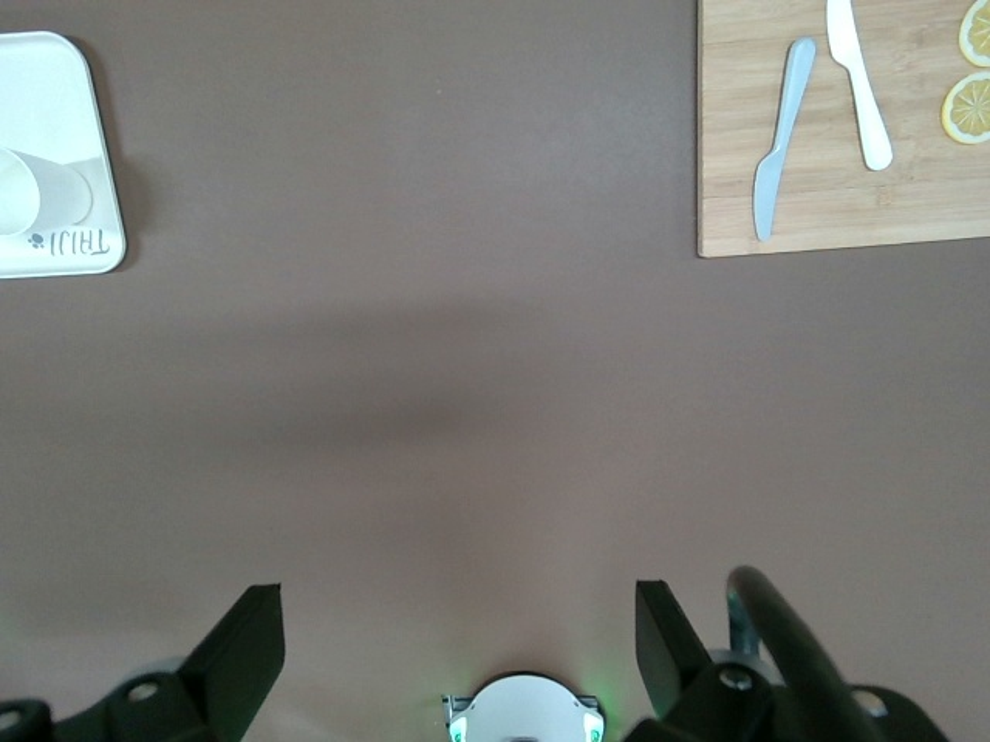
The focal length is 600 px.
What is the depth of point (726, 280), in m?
0.595
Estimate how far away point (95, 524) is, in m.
0.695
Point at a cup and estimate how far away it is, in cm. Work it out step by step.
Pixel: (47, 197)
Opposite edges: (46, 161), (46, 229)
Span in the image = 229 - 161 = 68 px
Real span ≈ 6.1 cm
Depth = focal length · real span / span in the image = 600 · 6.1 / 68 = 53.8 cm
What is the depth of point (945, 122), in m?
0.546
